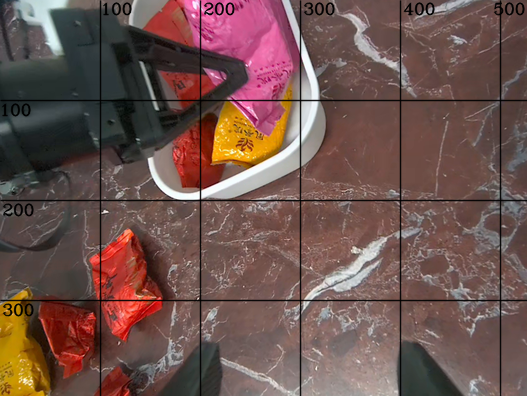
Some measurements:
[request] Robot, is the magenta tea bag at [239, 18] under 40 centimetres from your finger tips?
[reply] yes
